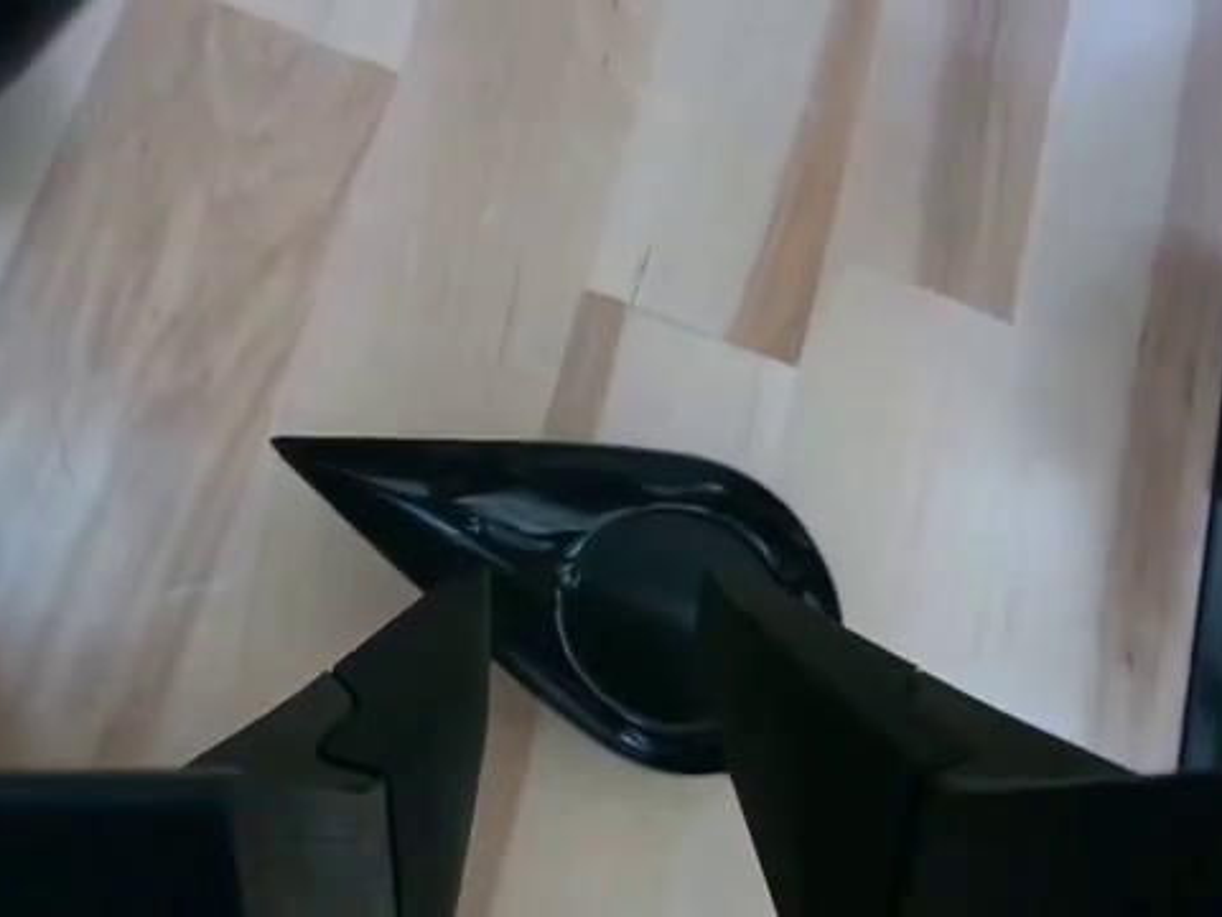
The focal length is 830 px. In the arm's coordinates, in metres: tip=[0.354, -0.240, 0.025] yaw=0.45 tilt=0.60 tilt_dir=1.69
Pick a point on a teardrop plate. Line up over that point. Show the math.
Teardrop plate: at (467, 497)
Where the gripper would land: (563, 615)
Offset right in the picture ≈ -0.015 m
Offset up in the picture ≈ 0.016 m
Picture right, in the arm's axes = (cos(yaw), sin(yaw)) = (cos(0.45), sin(0.45)) = (0.900, 0.435)
Picture up, in the arm's axes = (-sin(yaw), cos(yaw)) = (-0.435, 0.900)
Move = offset right × picture right + offset up × picture up = -0.015 × (0.900, 0.435) + 0.016 × (-0.435, 0.900) = (-0.020, 0.008) m
Goal = tip + move = (0.354, -0.240) + (-0.020, 0.008) = (0.334, -0.232) m
Length of the move = √((-0.020)² + 0.008²) = 0.022 m
Lined up to begin with (within 0.02 m)? 0.022 ≥ 0.02, so no
